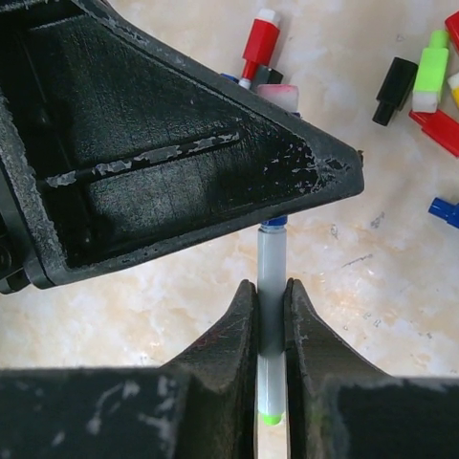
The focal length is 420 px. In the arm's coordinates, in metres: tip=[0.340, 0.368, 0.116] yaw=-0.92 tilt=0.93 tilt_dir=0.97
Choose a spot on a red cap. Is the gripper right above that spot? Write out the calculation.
Red cap: at (443, 128)
Going straight down, the gripper lands at: (344, 267)
Gap right in the image ~ 0.055 m
Gap up in the image ~ 0.072 m
Image right, in the arm's axes = (cos(yaw), sin(yaw)) = (cos(-0.92), sin(-0.92)) = (0.606, -0.796)
Image up, in the arm's axes = (-sin(yaw), cos(yaw)) = (0.796, 0.606)
Move = gap right * image right + gap up * image up = 0.055 * (0.606, -0.796) + 0.072 * (0.796, 0.606) = (0.091, 0.000) m
Target = tip + move = (0.340, 0.368) + (0.091, 0.000) = (0.431, 0.368) m
Distance to move = sqrt(0.091**2 + 0.000**2) = 0.091 m
Lined up (within 0.02 m)? 0.091 >= 0.02, so no
